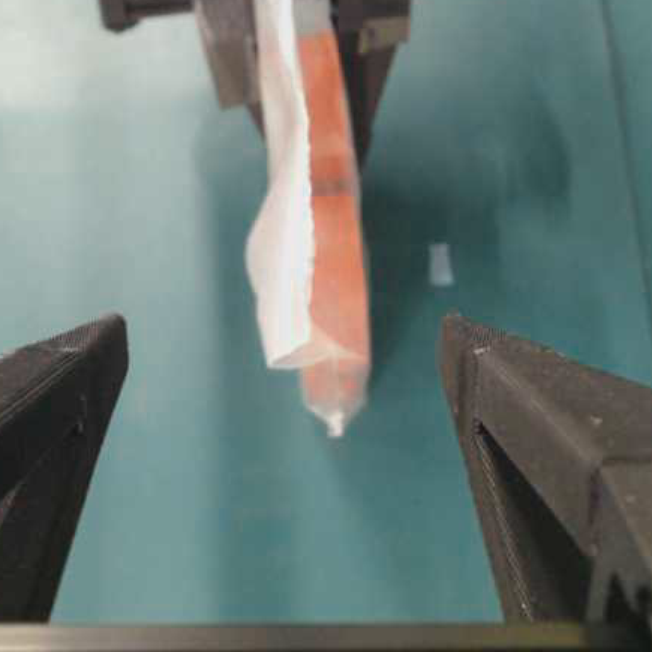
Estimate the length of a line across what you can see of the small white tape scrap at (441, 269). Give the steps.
True size ≈ 2.0 cm
Edges: (441, 243), (441, 287)
Size in pixels = 287 − 243 = 44 px
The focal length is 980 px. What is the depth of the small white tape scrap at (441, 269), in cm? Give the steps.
Distance from the camera = focal length × true size ÷ size in pixels = 980 × 2.0 ÷ 44 = 44.5 cm
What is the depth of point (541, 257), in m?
0.421
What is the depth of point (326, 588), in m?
0.390
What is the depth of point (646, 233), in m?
0.423
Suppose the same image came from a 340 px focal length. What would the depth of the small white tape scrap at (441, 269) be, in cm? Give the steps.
Distance from the camera = focal length × true size ÷ size in pixels = 340 × 2.0 ÷ 44 = 15.5 cm
